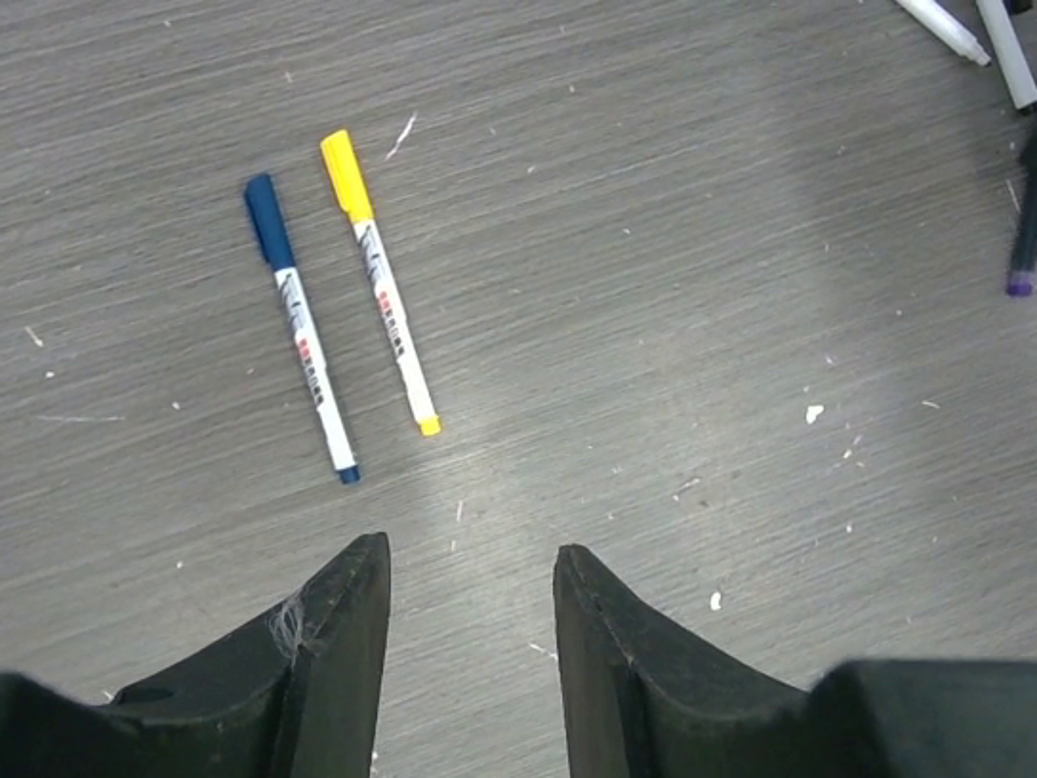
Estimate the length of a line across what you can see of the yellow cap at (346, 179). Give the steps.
Real span ≈ 3.8 cm
Opposite edges: (332, 134), (359, 220)
Span in the image = √((359 - 332)² + (220 - 134)²) = 90 px
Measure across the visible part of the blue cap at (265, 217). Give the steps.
Real span ≈ 4.0 cm
Opposite edges: (254, 178), (281, 267)
Span in the image = √((281 - 254)² + (267 - 178)²) = 93 px
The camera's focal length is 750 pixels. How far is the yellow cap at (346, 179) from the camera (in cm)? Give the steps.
Distance from the camera = focal length · real span / span in the image = 750 · 3.8 / 90 = 31.7 cm
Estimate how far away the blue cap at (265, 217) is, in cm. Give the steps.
Distance from the camera = focal length · real span / span in the image = 750 · 4.0 / 93 = 32.3 cm
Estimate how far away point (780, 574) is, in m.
0.379
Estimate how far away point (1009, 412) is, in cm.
38.7
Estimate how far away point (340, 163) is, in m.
0.327
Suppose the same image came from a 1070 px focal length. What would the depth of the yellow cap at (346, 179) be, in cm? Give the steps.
Distance from the camera = focal length · real span / span in the image = 1070 · 3.8 / 90 = 45.2 cm
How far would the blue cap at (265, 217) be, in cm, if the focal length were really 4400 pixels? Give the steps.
Distance from the camera = focal length · real span / span in the image = 4400 · 4.0 / 93 = 189.2 cm
